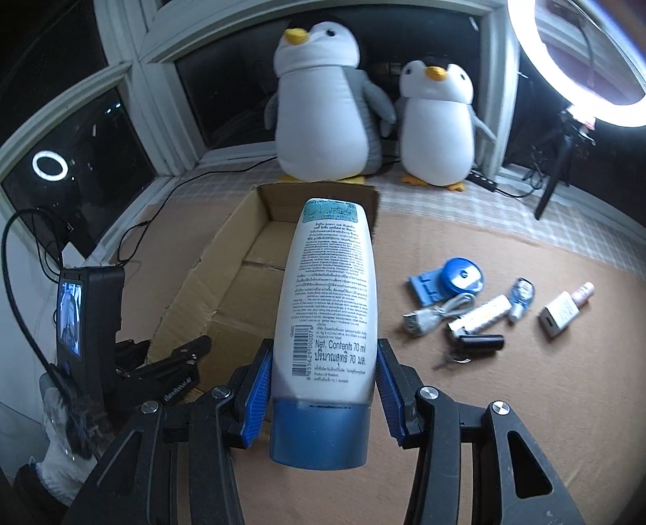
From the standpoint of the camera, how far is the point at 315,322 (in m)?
0.101

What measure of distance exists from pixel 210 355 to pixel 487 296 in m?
0.306

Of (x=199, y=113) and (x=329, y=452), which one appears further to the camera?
(x=199, y=113)

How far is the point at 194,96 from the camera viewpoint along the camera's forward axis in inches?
16.75

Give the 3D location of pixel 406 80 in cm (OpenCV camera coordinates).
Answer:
(11.5, -28.1, 25.2)

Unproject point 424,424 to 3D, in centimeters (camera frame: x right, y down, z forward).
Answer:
(3.2, 4.6, 6.5)

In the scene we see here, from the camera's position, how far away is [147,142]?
1.450 feet

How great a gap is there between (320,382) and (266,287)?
20.1 cm

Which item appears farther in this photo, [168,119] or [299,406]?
[168,119]

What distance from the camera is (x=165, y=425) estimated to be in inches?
2.38

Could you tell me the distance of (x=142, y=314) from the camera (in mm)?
290

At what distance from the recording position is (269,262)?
0.296 meters

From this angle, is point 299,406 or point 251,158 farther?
point 251,158

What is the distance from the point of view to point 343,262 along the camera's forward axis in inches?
4.50

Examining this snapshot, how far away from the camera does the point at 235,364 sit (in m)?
0.228

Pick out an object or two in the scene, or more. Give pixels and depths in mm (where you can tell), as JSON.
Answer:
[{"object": "coiled white cable", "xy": [436, 315]}, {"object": "blue cap", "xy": [319, 432], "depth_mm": 82}, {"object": "white bottle", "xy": [329, 291], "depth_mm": 107}, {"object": "blue round-headed gadget", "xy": [452, 283], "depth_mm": 231}, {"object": "small white block", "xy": [559, 315]}, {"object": "black cylinder", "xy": [483, 343], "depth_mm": 192}]

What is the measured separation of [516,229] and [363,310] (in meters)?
0.333

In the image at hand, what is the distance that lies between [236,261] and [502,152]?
1.573 ft
